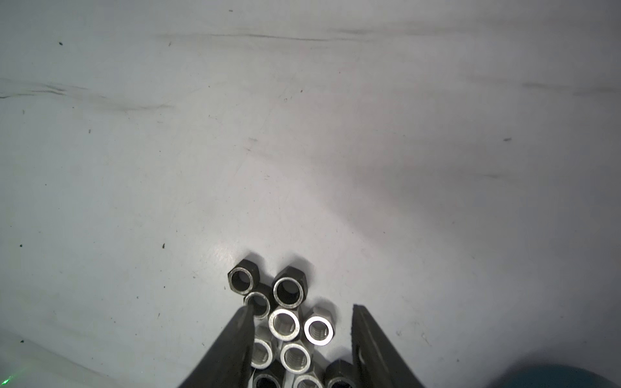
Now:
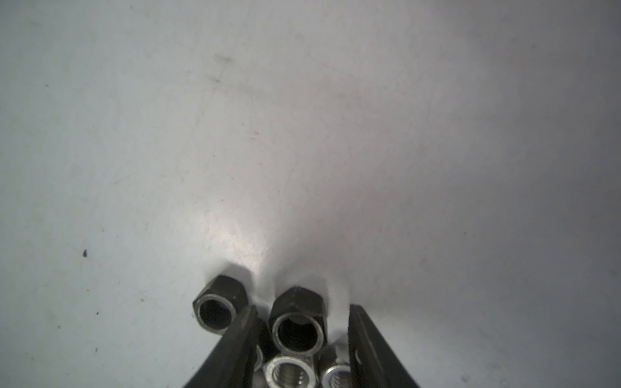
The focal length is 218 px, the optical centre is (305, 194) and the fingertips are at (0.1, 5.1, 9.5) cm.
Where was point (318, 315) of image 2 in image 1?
[300, 280]
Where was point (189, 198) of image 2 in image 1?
[229, 211]
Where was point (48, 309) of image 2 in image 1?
[133, 285]
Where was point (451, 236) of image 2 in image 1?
[377, 234]
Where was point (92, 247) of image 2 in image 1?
[168, 242]
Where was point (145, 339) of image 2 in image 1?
[192, 305]
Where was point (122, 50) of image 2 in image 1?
[201, 135]
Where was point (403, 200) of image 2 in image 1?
[348, 213]
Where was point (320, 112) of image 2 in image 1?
[301, 166]
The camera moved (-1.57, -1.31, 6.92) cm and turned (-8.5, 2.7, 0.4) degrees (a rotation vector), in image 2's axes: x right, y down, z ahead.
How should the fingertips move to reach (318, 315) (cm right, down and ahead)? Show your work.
Match in image 1: (300, 280)
Lens distortion: small
Without the rotation = (300, 280) rotated by (8.5, -2.7, -0.4) degrees = (291, 245)
Shift in y = 245 - 315 = -70 px
Pixels from centre = 245 - 194 = 51 px
Depth = (focal length * move down - pixels from centre * move ahead) / shift = (218 * (-1.31) - 51 * 6.92) / (-70) = (-285.58 - 352.92) / (-70) = -638.5 / (-70) = 9.1 cm
Right of the camera ≈ 0.6 cm
Down from the camera ≈ 4.8 cm
Offset = (right, down, depth) - fingertips = (0.6, 4.8, 9.1) - (0.1, 5.1, 9.5) = (0.5, -0.3, -0.4) cm
Between the fingers? yes
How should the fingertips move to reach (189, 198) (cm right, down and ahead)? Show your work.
Match in image 1: (229, 211)
Lens distortion: small
Without the rotation = (229, 211) rotated by (8.5, -2.7, -0.4) degrees = (217, 179)
Shift in x = 217 - 189 = 28 px
Pixels from centre = 217 - 305 = -88 px
Depth = (focal length * move right - pixels from centre * move ahead) / shift = (218 * (-1.57) - (-88) * 6.92) / 28 = (-342.26 - (-608.96)) / 28 = 266.7 / 28 = 9.5 cm
Right of the camera = (x - centre x) * depth / focal length = (189 - 305) * 9.5 / 218 = -5.1 cm
Down from the camera = (y - centre y) * depth / focal length = (198 - 194) * 9.5 / 218 = 0.2 cm
Offset = (right, down, depth) - fingertips = (-5.1, 0.2, 9.5) - (0.1, 5.1, 9.5) = (-5.2, -4.9, 0.0) cm
Between the fingers? no
